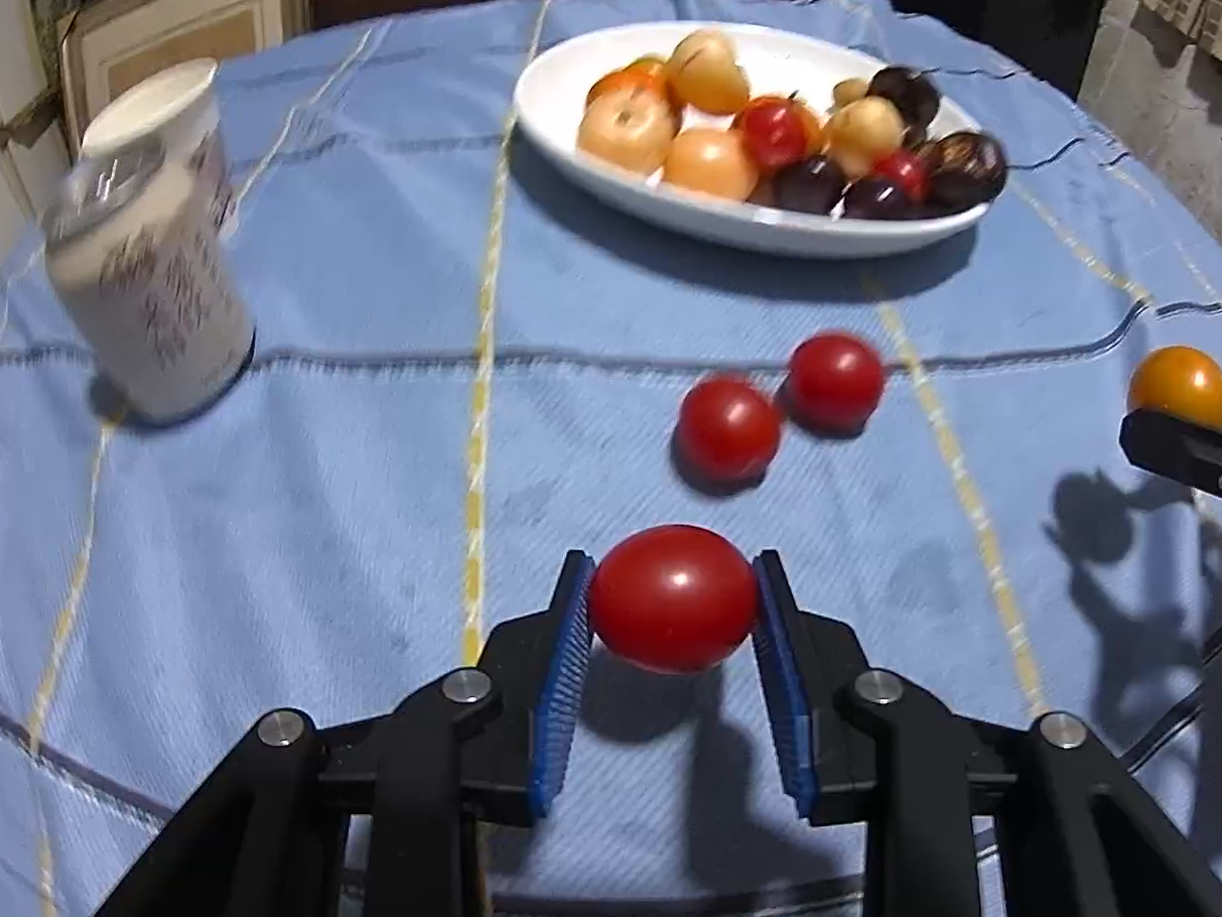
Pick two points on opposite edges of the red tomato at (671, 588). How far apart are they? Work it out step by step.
Real size ≈ 2.7 cm
Edges: (666, 525), (679, 673)
Size in the image = √((679 − 666)² + (673 − 525)²) = 149 px
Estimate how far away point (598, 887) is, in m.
0.11
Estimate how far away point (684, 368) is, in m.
0.21
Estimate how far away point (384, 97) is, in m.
0.34
